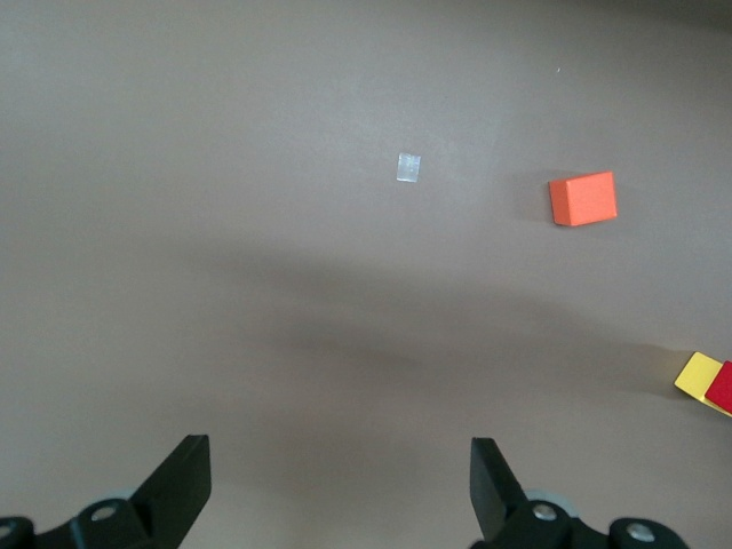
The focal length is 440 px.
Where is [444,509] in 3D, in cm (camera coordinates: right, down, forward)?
(10.0, 30.7, 58.8)

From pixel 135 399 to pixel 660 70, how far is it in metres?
0.734

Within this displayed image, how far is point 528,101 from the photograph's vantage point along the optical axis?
0.491 meters

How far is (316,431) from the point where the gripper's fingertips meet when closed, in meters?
0.430

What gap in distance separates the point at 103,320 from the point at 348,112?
1.279 feet

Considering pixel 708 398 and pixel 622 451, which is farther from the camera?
pixel 622 451

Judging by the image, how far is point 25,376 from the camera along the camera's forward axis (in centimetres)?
55.9

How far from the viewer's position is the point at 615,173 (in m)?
0.505

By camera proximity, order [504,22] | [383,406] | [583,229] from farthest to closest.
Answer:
[383,406], [583,229], [504,22]

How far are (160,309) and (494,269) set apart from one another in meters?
0.407

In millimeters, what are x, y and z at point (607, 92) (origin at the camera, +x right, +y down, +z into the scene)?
(265, -208, 488)

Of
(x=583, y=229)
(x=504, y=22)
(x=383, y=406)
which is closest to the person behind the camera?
(x=504, y=22)

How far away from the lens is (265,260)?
528mm

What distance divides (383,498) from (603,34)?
2.015 feet

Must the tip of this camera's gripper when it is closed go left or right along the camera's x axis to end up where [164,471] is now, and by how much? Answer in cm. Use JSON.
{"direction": "left", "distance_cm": 4.8}

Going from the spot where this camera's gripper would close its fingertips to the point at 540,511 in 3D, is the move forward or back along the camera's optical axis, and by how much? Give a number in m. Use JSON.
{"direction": "back", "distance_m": 0.061}

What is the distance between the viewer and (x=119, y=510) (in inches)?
4.18

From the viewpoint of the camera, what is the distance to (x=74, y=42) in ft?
1.587

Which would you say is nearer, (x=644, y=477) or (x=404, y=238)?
(x=404, y=238)

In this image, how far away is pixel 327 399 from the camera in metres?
0.560

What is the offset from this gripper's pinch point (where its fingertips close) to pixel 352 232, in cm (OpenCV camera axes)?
(-0.9, -11.7, 35.6)

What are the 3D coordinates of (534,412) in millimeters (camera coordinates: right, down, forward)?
(210, 169, 560)

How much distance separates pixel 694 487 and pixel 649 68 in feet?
1.738

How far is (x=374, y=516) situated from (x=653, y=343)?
1.383 feet

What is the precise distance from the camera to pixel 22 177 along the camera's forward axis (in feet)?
1.681

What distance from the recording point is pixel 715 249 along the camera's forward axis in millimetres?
519

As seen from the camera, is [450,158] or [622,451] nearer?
[450,158]
